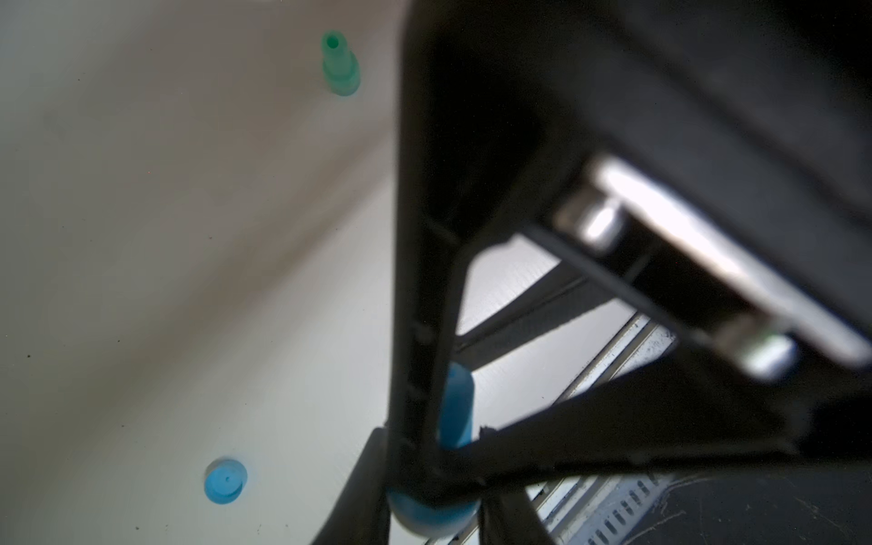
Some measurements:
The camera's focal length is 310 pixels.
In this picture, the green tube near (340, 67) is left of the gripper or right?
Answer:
The green tube near (340, 67)? left.
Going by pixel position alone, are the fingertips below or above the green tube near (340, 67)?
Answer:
The fingertips appear below the green tube near (340, 67) in the image.
